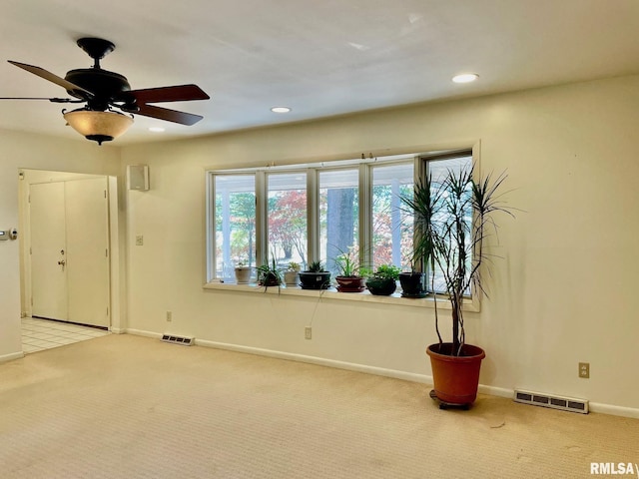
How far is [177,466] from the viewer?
2.31 meters

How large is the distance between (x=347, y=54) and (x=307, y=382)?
8.28 ft

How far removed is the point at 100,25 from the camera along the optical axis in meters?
2.07

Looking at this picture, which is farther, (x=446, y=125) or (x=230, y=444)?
(x=446, y=125)

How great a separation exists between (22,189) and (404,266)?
5.63 m

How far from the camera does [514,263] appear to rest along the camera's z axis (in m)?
3.20

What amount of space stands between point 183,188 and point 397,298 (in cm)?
270

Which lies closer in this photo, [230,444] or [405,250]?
[230,444]

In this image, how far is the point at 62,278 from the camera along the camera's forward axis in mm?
5883

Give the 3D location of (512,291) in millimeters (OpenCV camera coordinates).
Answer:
(1450, 394, 3207)

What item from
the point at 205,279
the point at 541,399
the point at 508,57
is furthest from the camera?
the point at 205,279

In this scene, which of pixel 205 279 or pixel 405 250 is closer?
pixel 405 250

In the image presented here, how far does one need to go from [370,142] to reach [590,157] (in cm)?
166

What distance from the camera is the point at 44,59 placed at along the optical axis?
2.48 m

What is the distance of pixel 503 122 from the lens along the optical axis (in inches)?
127

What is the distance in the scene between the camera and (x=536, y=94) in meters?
3.10

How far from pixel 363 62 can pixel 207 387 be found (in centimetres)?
270

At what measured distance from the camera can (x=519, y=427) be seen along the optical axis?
107 inches

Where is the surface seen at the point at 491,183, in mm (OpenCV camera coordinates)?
(1317, -431, 3268)

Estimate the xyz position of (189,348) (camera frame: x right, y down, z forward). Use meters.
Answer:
(-1.40, 1.17, 4.58)

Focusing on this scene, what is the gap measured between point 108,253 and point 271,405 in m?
3.36

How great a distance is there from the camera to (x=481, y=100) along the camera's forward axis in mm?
3293

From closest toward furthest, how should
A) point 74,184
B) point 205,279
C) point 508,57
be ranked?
point 508,57 → point 205,279 → point 74,184
